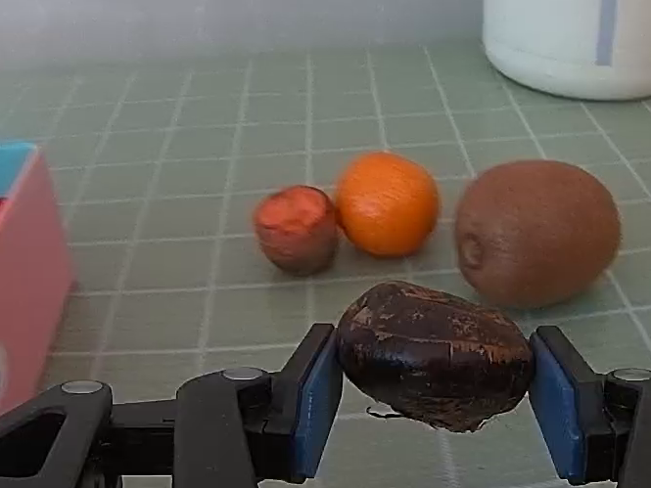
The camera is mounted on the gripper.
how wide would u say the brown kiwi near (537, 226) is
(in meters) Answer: Approximately 0.057 meters.
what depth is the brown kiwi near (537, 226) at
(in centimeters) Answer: Around 23.1 centimeters.
